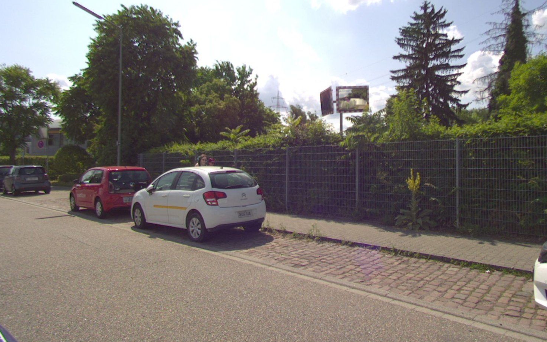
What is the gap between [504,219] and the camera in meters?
7.25

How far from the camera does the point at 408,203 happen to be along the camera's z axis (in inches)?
349

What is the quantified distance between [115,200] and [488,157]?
9.71m

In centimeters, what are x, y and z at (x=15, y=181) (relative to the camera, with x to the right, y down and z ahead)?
(-1330, 50, 2019)

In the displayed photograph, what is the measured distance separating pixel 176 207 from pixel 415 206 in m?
5.28

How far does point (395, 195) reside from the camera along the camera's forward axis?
362 inches

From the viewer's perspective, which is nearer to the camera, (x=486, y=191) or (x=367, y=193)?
(x=486, y=191)

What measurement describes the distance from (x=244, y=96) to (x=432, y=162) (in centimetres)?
2303

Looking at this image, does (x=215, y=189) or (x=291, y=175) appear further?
(x=291, y=175)

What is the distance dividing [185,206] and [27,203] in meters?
12.3

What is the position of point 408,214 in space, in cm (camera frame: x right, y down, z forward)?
(332, 104, 898)

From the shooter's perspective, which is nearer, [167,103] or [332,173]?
[332,173]

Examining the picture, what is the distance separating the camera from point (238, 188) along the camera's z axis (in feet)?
25.8

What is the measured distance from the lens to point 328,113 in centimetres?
1061

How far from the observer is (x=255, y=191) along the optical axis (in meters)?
8.25

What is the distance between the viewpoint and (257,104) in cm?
3009

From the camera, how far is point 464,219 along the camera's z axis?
7.71 meters

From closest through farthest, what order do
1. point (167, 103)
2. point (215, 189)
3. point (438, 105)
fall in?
point (215, 189) → point (167, 103) → point (438, 105)

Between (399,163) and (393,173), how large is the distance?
359mm

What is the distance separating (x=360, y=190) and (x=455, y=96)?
3874 centimetres

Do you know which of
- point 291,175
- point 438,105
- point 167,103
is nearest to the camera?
point 291,175

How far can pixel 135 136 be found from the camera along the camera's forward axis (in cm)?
2244

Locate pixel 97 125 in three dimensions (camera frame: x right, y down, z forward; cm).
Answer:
(-1253, -318, 2734)
